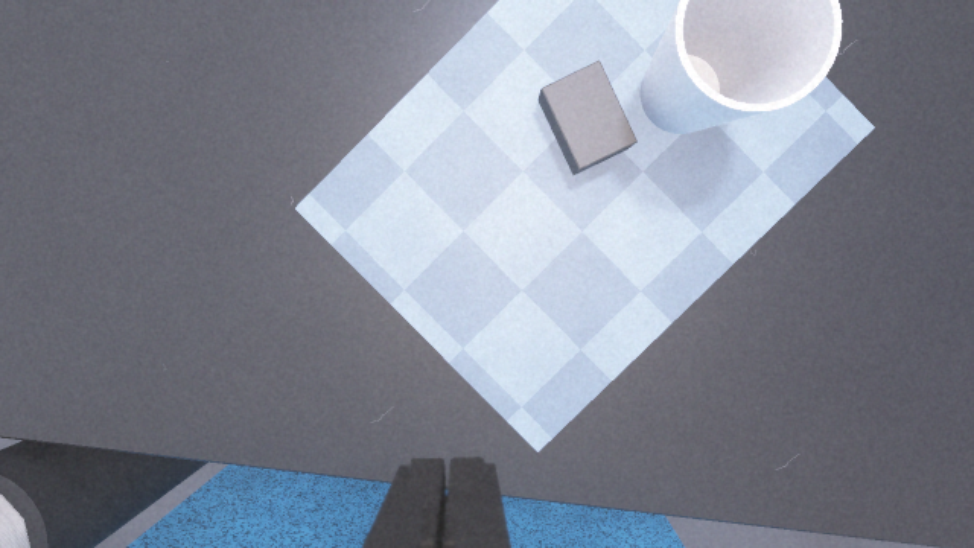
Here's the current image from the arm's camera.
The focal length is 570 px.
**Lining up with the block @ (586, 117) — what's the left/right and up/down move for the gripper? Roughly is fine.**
right: 6 centimeters, up: 4 centimeters

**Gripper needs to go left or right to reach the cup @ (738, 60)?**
right

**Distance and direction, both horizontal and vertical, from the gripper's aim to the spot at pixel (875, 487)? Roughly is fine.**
right: 24 centimeters, down: 17 centimeters

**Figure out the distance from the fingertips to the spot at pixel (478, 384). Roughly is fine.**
24 centimeters

